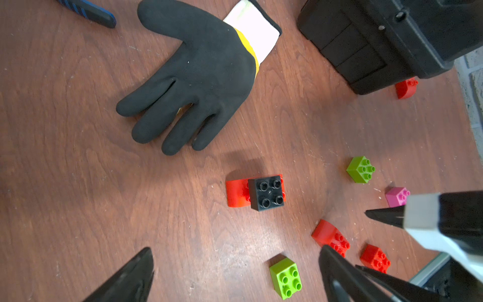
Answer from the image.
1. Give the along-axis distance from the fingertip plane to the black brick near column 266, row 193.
Only counting the approach direction, the black brick near column 266, row 193 is forward of the fingertip plane by 8.2 cm.
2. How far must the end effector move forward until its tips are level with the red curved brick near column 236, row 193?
Counting only the direction the gripper points, the red curved brick near column 236, row 193 is ahead of the jaw tips by 10.7 cm.
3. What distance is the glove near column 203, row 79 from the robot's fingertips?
Measured from the fingertips, the glove near column 203, row 79 is 19.0 cm away.
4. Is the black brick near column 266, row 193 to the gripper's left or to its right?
In this image, the black brick near column 266, row 193 sits on the gripper's right.
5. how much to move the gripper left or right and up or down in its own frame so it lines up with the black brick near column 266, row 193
Aligning the claw with the black brick near column 266, row 193 in the gripper's own frame takes 3.0 cm right and 2.7 cm down.
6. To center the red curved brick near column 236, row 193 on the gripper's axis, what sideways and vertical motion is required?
The in-plane displacement from the gripper axis to the red curved brick near column 236, row 193 amounts to 0.1 cm left and 4.7 cm down.
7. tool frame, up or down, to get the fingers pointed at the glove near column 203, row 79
To aim directly at the glove near column 203, row 79, the end effector must shift, in its own frame, up.
